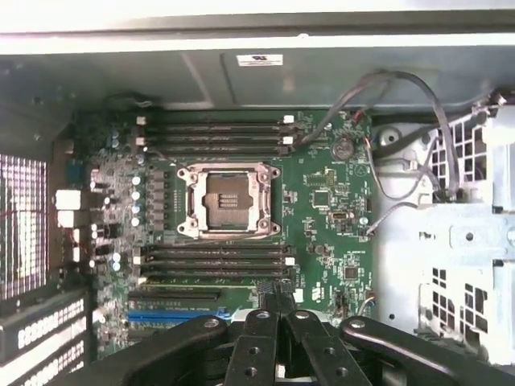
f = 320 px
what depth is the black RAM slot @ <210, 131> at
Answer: approx. 12.6 inches
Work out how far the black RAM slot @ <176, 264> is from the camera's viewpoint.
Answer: approx. 12.5 inches
